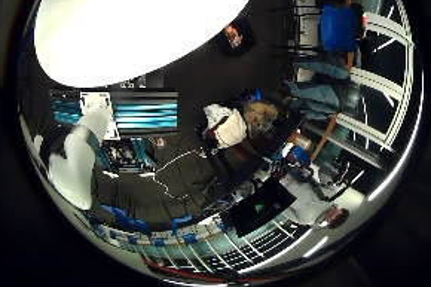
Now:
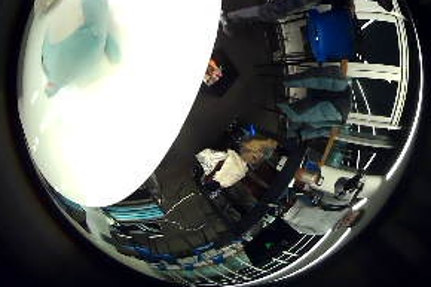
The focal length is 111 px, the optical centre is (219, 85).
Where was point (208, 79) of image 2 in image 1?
[229, 41]
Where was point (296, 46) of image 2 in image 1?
[310, 41]
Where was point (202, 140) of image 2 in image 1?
[213, 96]
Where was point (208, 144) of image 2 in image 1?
[217, 101]
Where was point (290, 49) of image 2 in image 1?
[304, 42]
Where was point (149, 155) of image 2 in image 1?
[210, 28]
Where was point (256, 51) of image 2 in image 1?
[273, 33]
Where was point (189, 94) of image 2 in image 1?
[239, 7]
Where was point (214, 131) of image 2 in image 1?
[224, 93]
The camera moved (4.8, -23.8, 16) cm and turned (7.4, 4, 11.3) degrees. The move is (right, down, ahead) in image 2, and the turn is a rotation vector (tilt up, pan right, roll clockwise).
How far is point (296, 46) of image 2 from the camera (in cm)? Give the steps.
In image 1: (310, 41)
Lens distortion: too large to triangulate
Depth by eye ≈ 186.5 cm
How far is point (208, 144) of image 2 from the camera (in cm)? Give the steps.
In image 1: (217, 101)
Lens distortion: too large to triangulate
Depth by eye ≈ 109.3 cm
